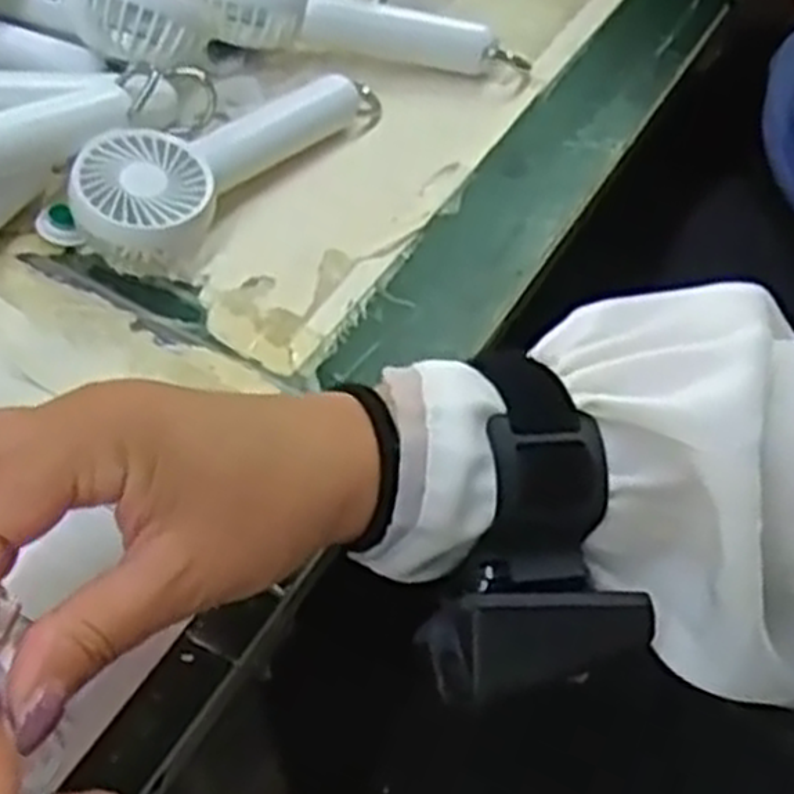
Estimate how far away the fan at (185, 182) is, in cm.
47.0
